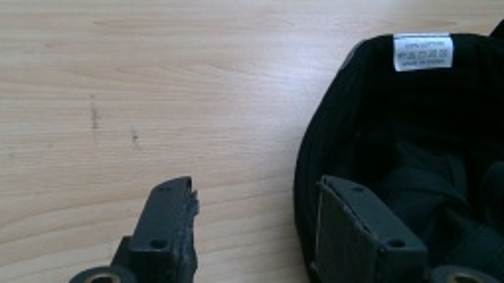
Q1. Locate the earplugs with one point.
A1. I can't spot any earplugs.

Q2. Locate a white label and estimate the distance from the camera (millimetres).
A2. x=421, y=50, 223 mm

